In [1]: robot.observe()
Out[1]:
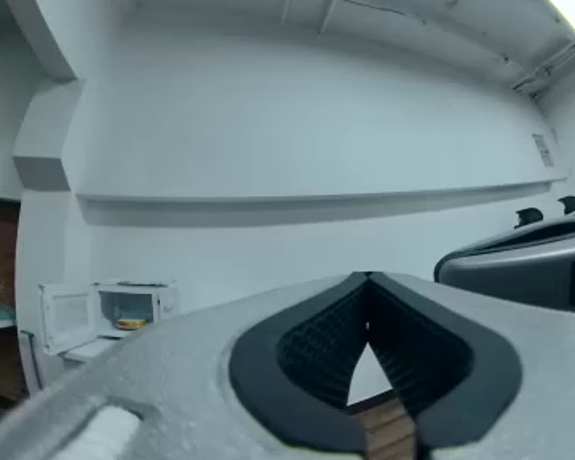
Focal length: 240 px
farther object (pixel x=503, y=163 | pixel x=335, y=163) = pixel x=503, y=163
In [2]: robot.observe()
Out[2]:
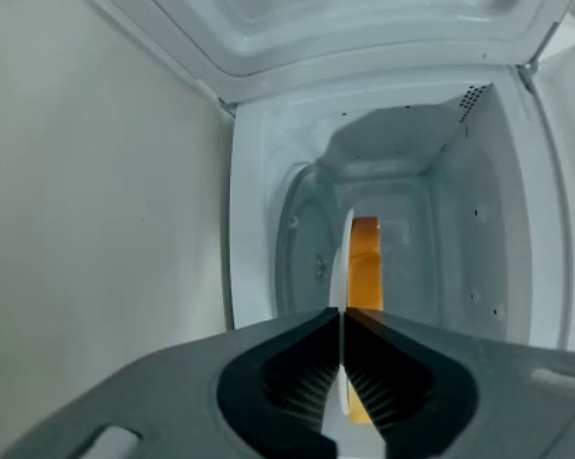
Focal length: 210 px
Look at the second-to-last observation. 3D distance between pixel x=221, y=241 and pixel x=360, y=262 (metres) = 0.91
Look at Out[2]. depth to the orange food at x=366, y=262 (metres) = 0.13
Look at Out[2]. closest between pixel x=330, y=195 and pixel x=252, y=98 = pixel x=252, y=98
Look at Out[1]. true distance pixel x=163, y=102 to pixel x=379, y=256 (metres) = 1.80
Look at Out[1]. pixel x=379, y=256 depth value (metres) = 1.68
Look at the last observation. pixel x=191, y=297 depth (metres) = 0.14
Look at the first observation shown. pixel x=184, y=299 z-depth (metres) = 1.52
